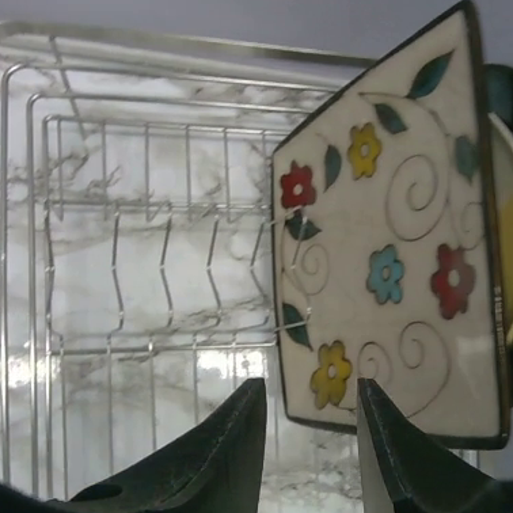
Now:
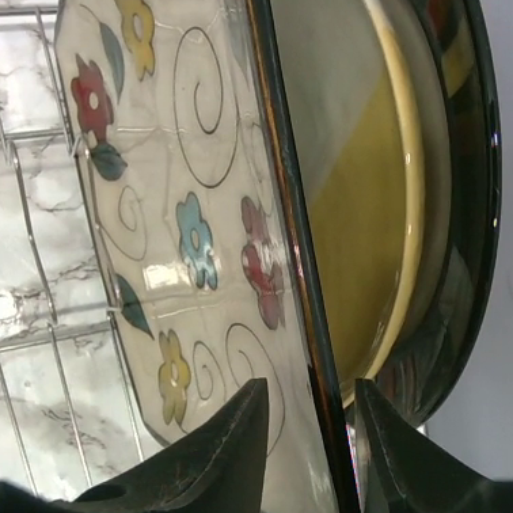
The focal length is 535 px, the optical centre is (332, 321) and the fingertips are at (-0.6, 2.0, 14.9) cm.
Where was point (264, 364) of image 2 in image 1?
[436, 345]
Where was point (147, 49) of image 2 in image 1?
[369, 163]
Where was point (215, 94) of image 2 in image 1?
[429, 189]
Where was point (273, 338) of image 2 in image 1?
[451, 326]
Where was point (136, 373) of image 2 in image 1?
[289, 378]
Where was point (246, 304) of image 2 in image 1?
[428, 309]
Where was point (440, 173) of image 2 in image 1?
out of view
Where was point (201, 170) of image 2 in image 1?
[404, 231]
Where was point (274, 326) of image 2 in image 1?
[455, 319]
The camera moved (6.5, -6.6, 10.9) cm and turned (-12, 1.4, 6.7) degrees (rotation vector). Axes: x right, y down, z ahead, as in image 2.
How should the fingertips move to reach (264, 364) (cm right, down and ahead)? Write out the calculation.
Same point in image 1: (436, 345)
Lens distortion: small
Without the rotation = (436, 345) rotated by (12, -1.4, -6.7) degrees = (419, 221)
Shift in x = 419 - 264 = 155 px
Pixels from centre = 419 - 332 = 87 px
Depth = (focal length * move right - pixels from centre * move ahead) / shift = (535 * 6.5 - 87 * 10.9) / 155 = (3477.5 - 948.3) / 155 = 2529.2 / 155 = 16.3 cm
Right of the camera = (x - centre x) * depth / focal length = (264 - 332) * 16.3 / 535 = -2.1 cm
Down from the camera = (y - centre y) * depth / focal length = (364 - 321) * 16.3 / 535 = 1.3 cm
Offset = (right, down, depth) - fingertips = (-2.1, 1.3, 16.3) - (-0.6, 2.0, 14.9) = (-1.5, -0.7, 1.4) cm
Is that point where the fingertips would close? maybe
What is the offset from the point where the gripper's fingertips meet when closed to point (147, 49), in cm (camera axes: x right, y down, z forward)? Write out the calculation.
Same point in image 1: (369, 163)
Lens distortion: small
Without the rotation = (369, 163) rotated by (12, -1.4, -6.7) degrees = (331, 29)
Shift in x = 331 - 147 = 184 px
Pixels from centre = 331 - 332 = -1 px
Depth = (focal length * move right - pixels from centre * move ahead) / shift = (535 * 6.5 - (-1) * 10.9) / 184 = (3477.5 - (-10.9)) / 184 = 3488.4 / 184 = 19.0 cm
Right of the camera ≈ -6.7 cm
Down from the camera ≈ -9.8 cm
Offset = (right, down, depth) - fingertips = (-6.7, -9.8, 19.0) - (-0.6, 2.0, 14.9) = (-6.1, -11.8, 4.1) cm
Is that point where the fingertips would close? no
